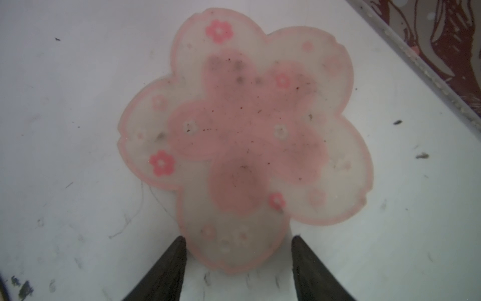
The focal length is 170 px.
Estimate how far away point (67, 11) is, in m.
0.12
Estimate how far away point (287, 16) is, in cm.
11.6
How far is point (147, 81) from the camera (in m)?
0.11
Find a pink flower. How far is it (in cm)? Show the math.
Location: (219, 30)
Opposite edges: (211, 22), (228, 39)
Apparent size = sqrt((228 - 211)^2 + (39 - 22)^2) = 24 px
Real size: about 1.7 cm
Distance from the camera = focal length * real size / apparent size = 170 * 1.7 / 24 = 12.0 cm
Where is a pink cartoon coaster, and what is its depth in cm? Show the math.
Location: (238, 134)
Opposite edges: (146, 182), (352, 73)
Apparent size = sqrt((352 - 146)^2 + (182 - 73)^2) = 233 px
Real size: about 14.5 cm
Distance from the camera = focal length * real size / apparent size = 170 * 14.5 / 233 = 10.6 cm
